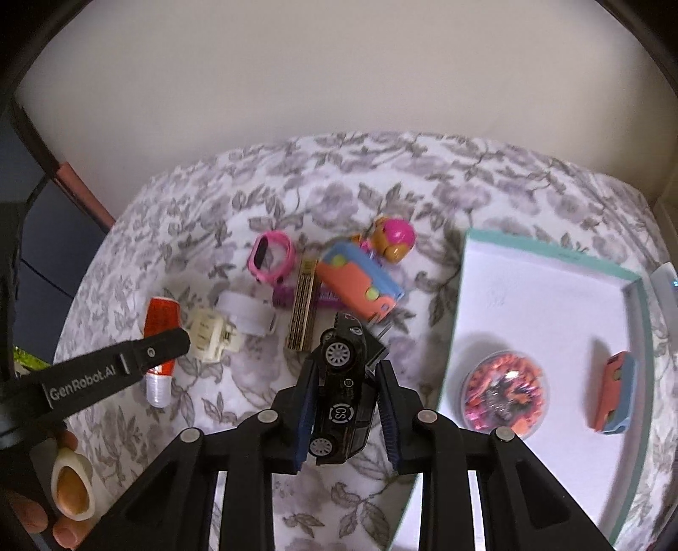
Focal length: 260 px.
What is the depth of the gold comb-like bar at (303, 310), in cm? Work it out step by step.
Actual size ~ 8.0 cm
Edge pixels: (297, 351), (313, 259)
Apparent size = sqrt((313 - 297)**2 + (351 - 259)**2) = 93 px
Distance from the camera = focal length * actual size / apparent size = 260 * 8.0 / 93 = 22.4 cm
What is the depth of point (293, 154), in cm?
38.8
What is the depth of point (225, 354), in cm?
24.6
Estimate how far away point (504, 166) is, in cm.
27.9
